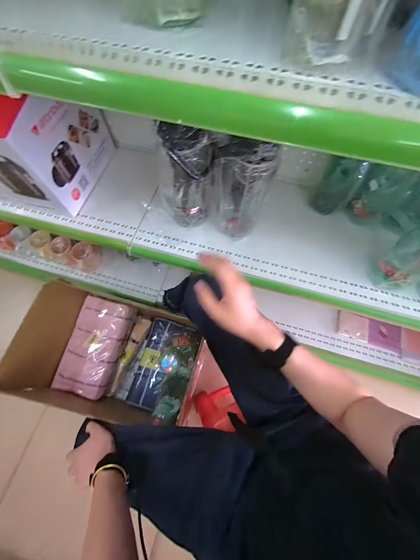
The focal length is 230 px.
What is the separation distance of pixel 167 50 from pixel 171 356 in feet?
2.12

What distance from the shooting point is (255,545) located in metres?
0.37

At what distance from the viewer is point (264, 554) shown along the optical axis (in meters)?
0.36

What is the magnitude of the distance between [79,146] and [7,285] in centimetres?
137.1

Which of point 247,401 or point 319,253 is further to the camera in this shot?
point 319,253

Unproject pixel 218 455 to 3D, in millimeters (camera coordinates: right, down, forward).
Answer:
(18, 356, 458)

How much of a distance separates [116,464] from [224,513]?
8.51 inches

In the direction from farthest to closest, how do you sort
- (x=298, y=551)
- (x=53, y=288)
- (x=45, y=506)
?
1. (x=45, y=506)
2. (x=53, y=288)
3. (x=298, y=551)

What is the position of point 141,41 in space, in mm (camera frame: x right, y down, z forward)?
(-75, -261, 247)

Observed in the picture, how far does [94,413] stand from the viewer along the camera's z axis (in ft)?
2.63

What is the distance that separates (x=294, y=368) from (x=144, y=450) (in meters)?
0.37

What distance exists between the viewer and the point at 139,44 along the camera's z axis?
24.6 centimetres

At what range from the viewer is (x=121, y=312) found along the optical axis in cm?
85.4

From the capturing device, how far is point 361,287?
1.866 feet

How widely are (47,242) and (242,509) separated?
1129 mm

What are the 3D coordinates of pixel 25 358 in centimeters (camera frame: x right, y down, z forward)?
(-55.0, 23.4, 67.5)

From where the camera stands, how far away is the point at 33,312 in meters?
0.66

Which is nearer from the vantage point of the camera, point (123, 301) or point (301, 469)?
point (301, 469)

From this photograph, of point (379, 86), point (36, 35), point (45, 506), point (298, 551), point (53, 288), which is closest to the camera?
point (379, 86)

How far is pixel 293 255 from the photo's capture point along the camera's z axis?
608mm

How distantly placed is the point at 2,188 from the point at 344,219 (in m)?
0.96

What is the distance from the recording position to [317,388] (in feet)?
1.15

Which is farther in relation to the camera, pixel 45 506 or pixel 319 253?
pixel 45 506
